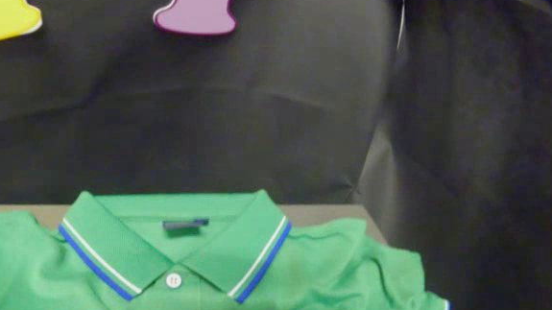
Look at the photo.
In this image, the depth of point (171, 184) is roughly 0.623 m.
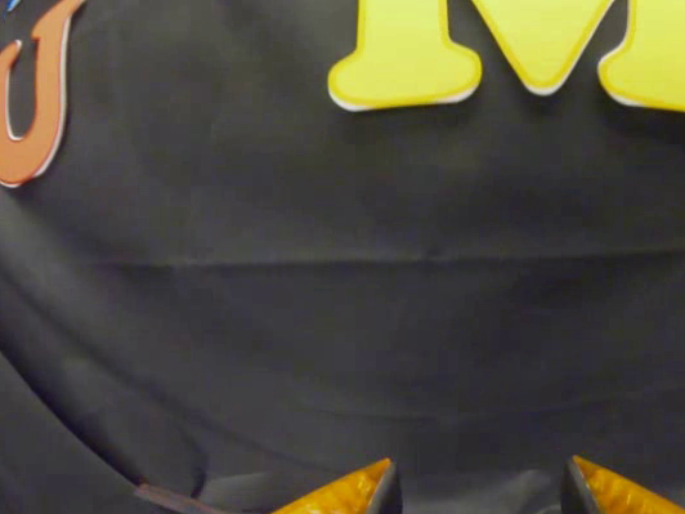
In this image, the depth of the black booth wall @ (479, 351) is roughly 0.437 m.
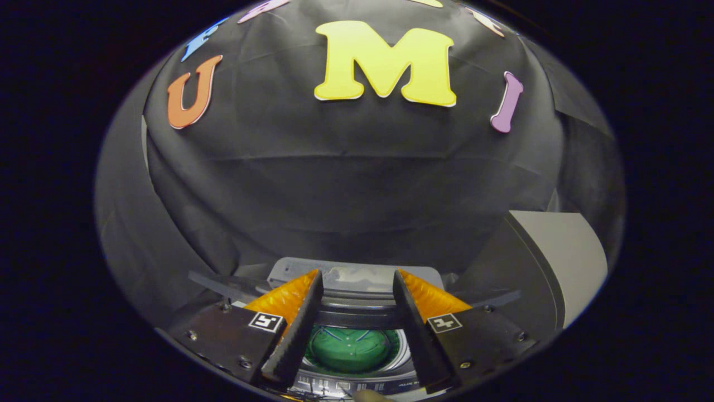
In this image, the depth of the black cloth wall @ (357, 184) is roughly 0.512 m.
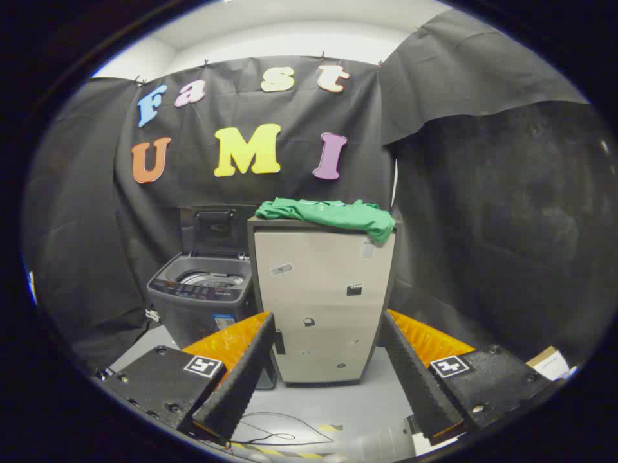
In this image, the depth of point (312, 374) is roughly 0.712 m.
